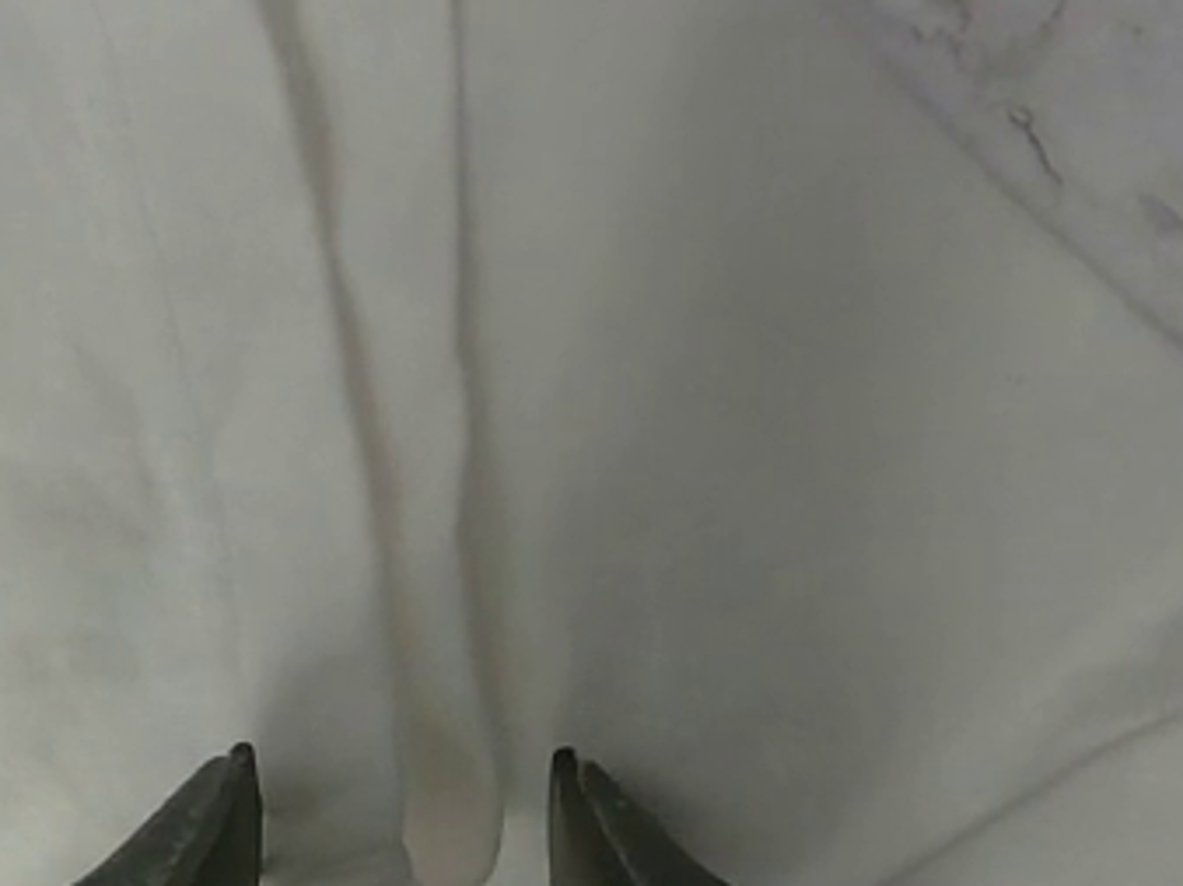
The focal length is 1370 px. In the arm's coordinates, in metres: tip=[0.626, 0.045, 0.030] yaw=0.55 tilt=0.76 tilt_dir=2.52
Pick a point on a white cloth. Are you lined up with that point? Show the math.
White cloth: pixel (418, 246)
Going straight down, the gripper lands at: (430, 766)
Gap right in the image ≈ 0.000 m
Gap up in the image ≈ 0.059 m
Image right, in the arm's axes = (cos(yaw), sin(yaw)) = (cos(0.55), sin(0.55)) = (0.853, 0.523)
Image up, in the arm's axes = (-sin(yaw), cos(yaw)) = (-0.523, 0.853)
Move = gap right × image right + gap up × image up = 0.000 × (0.853, 0.523) + 0.059 × (-0.523, 0.853) = (-0.031, 0.050) m
New position = tip + move = (0.626, 0.045) + (-0.031, 0.050) = (0.595, 0.095) m
Length of the move = √((-0.031)² + 0.050²) = 0.059 m
Lined up (within 0.02 m)? 0.059 ≥ 0.02, so no
